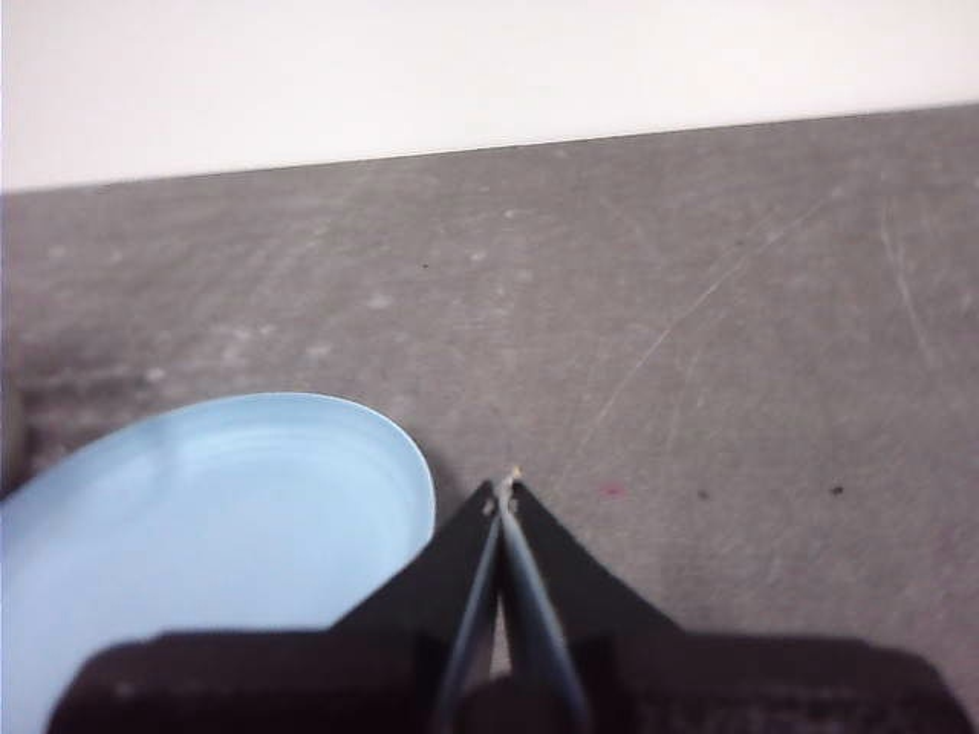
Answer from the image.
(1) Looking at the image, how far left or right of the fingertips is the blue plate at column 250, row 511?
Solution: Close to 114 millimetres to the left.
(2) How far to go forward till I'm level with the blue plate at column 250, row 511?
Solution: 154 millimetres in the pointing direction.
